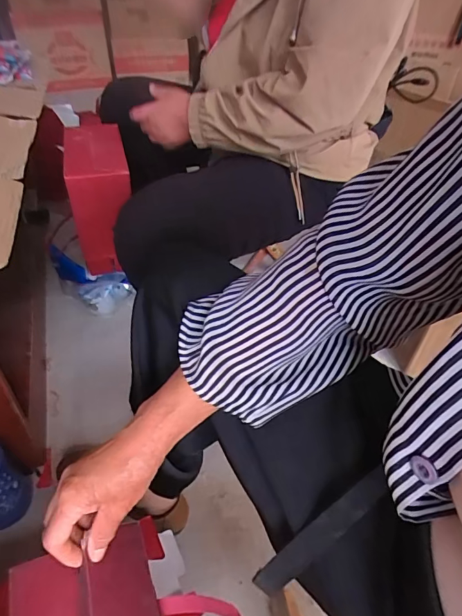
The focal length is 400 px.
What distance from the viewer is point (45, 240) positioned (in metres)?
1.18

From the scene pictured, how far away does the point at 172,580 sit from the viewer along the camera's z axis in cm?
55.3

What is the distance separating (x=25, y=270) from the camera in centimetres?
99.7

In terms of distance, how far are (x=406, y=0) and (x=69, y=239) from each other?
0.79 meters

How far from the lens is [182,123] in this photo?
0.73m

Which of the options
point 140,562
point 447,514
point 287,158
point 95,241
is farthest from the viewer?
point 95,241

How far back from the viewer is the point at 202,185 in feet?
2.21

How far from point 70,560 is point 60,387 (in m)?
0.58

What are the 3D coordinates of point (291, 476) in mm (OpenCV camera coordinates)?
(54, 152, 363)

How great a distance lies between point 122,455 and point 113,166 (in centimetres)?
63.0

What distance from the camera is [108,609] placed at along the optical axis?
0.35 metres

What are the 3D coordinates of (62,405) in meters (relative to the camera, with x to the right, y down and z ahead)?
(-0.362, 0.209, 0.869)

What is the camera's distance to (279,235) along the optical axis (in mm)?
769

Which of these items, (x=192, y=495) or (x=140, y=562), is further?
(x=192, y=495)

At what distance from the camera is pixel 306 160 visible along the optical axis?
73.0cm

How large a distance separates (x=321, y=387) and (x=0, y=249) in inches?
15.80

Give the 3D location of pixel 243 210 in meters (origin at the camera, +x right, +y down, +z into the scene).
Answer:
(0.023, -0.174, 0.720)

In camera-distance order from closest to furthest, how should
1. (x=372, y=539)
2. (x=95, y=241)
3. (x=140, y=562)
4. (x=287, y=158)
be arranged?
1. (x=372, y=539)
2. (x=140, y=562)
3. (x=287, y=158)
4. (x=95, y=241)

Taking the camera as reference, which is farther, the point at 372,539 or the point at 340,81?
the point at 340,81

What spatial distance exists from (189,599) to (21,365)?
0.59 m

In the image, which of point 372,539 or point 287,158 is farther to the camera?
point 287,158

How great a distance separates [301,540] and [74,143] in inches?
32.57

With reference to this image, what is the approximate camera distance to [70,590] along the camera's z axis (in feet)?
1.20
